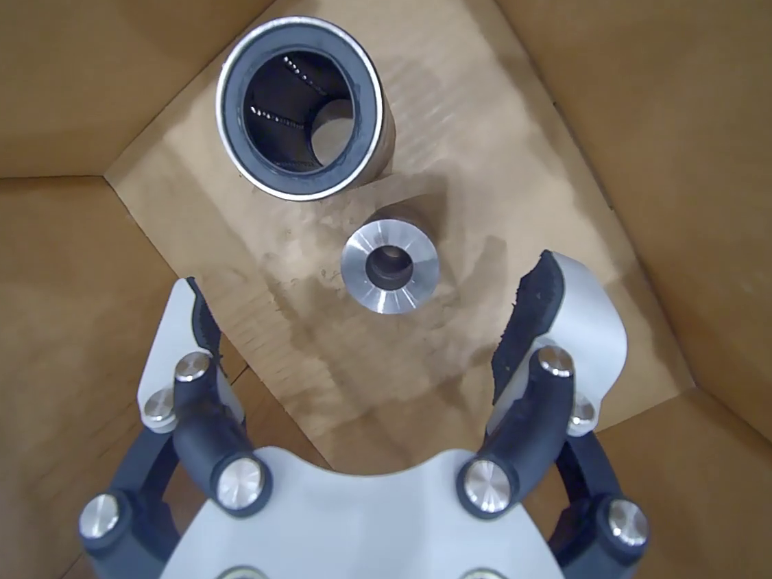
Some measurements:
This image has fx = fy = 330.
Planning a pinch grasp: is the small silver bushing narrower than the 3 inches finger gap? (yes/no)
Yes.

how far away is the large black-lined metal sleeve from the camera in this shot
About 5.4 inches.

